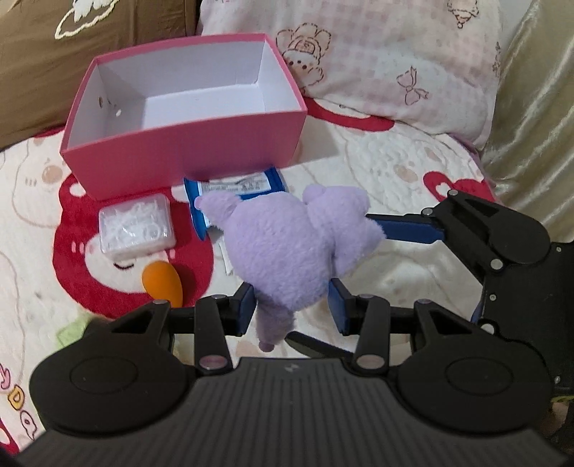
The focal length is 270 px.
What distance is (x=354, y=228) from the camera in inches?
5.59

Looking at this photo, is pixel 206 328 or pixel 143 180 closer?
pixel 206 328

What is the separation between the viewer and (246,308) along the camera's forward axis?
114 mm

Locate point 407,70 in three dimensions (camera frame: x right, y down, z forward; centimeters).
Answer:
(21.3, -27.4, 39.2)

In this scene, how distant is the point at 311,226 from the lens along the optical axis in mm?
139

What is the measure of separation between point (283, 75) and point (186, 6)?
233 mm

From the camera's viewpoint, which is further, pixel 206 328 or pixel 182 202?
pixel 182 202

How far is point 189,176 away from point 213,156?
0.04 m

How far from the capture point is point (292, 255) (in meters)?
0.13

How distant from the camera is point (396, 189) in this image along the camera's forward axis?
383 millimetres

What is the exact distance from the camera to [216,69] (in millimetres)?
384

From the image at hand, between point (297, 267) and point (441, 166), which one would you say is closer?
point (297, 267)

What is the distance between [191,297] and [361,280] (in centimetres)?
19.3

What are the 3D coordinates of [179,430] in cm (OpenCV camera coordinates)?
(-2.2, 4.1, 3.8)

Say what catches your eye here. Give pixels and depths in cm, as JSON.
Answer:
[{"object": "bedspread", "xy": [395, 172], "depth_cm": 39.9}]

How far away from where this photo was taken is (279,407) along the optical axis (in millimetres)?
48

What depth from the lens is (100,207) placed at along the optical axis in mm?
293

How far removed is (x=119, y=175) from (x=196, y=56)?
8.93 inches
